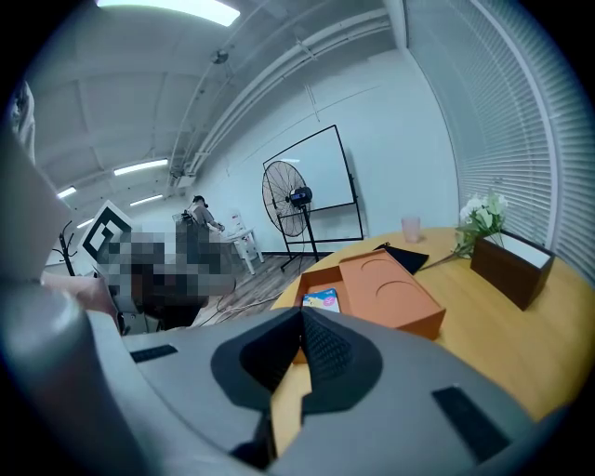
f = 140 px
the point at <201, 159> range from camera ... 296 centimetres
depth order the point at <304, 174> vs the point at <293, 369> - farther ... the point at <304, 174>
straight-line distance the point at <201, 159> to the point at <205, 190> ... 119 centimetres
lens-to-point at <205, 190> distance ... 394 centimetres
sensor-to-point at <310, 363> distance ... 8 centimetres
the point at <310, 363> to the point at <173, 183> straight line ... 694 centimetres
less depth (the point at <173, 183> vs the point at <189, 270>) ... the point at <189, 270>
